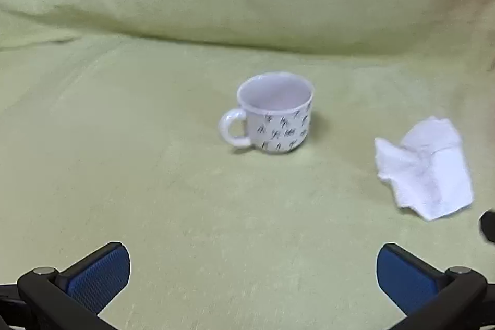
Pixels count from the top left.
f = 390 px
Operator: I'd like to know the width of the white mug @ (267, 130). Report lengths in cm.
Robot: 8.3 centimeters
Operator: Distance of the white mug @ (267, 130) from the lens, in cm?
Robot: 44.2 centimeters
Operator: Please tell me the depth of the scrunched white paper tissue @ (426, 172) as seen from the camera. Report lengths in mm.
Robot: 391 millimeters
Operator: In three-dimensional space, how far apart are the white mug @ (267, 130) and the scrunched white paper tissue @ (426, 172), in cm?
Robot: 18.4 centimeters
